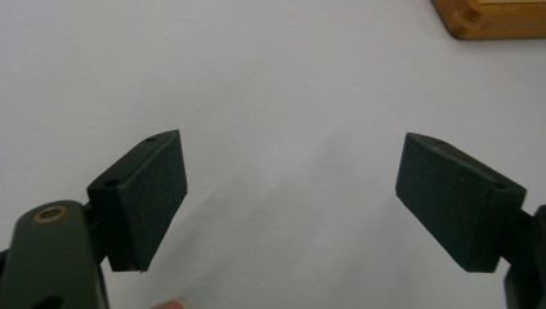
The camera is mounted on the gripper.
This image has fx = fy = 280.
depth at the spot at 5,117 ... 14.0 centimeters.
depth at the spot at 307,26 ... 18.7 centimeters.
depth at the spot at 335,61 ... 17.4 centimeters.
depth at the spot at 327,137 ... 14.8 centimeters.
